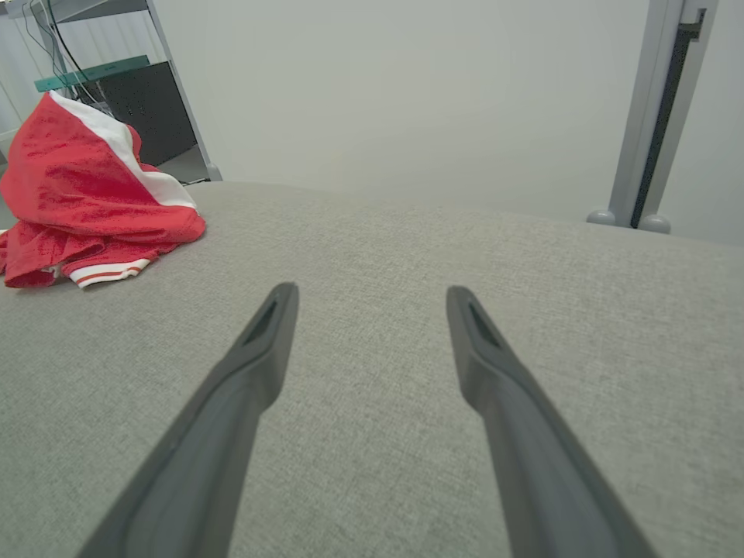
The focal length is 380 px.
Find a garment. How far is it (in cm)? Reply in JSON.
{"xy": [106, 214], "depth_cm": 32.6}
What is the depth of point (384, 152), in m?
0.710
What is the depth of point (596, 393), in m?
0.173
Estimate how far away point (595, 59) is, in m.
0.464
